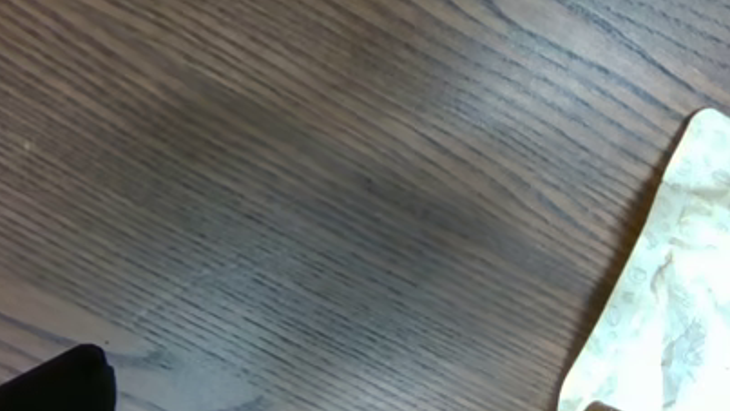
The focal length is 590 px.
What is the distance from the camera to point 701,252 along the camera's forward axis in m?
0.176

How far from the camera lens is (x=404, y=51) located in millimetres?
178

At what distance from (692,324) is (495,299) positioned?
0.205 feet

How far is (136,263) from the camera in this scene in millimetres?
203

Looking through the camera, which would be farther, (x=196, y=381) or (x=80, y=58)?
(x=196, y=381)

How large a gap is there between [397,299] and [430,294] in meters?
0.011

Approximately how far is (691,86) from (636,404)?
0.347 ft

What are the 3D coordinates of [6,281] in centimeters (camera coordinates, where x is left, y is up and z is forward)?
(11.9, -2.5, 20.8)

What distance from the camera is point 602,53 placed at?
0.174 m

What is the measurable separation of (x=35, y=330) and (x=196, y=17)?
0.120 m

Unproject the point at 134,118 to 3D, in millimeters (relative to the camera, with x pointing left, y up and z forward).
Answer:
(72, 27, 190)

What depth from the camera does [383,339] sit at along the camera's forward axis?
0.203 metres

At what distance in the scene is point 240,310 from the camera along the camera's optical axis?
0.671 ft

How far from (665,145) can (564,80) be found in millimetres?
40

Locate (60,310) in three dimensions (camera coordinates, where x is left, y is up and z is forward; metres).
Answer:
(0.102, -0.035, 0.209)

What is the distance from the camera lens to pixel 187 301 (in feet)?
0.672

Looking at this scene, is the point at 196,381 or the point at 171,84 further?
the point at 196,381

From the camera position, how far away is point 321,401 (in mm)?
211

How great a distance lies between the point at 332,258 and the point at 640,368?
108mm

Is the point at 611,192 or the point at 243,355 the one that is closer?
the point at 611,192

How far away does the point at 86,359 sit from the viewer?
9.2 cm
